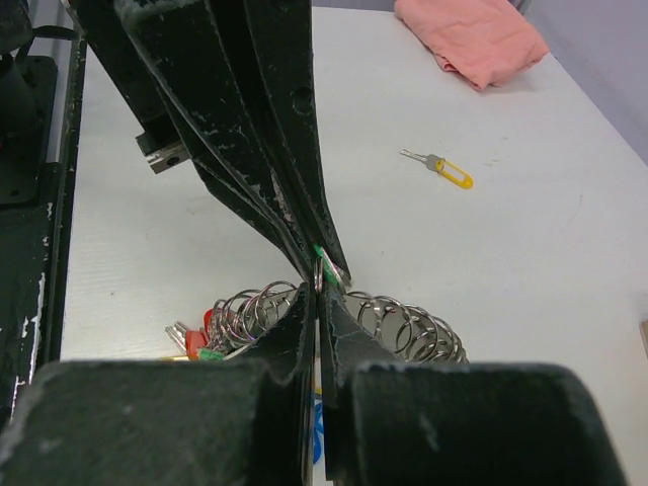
**How far is the spot at pixel x=287, y=253 from me, looking through this camera? Reply in plain English.**
Maybe 17.6 centimeters.

**What depth would a depth sensor at the camera report for the spot at pixel x=464, y=131? Reply in plain English.**
It's about 49.8 centimeters away.

**The spot at pixel x=304, y=123 and the spot at pixel x=159, y=253: which is further from the camera? Reply in plain English.**
The spot at pixel x=159, y=253 is further away.

**Is the separation between the spot at pixel x=210, y=135 and the camera under 25 centimeters?**
yes

**Distance between the spot at pixel x=159, y=253 and the spot at pixel x=210, y=135 please
Reply in plain English.**
The distance is about 23.9 centimeters.

**Does the spot at pixel x=56, y=130 or the spot at pixel x=176, y=125 sit farther from the camera? Reply in plain English.**
The farther one is the spot at pixel x=56, y=130.

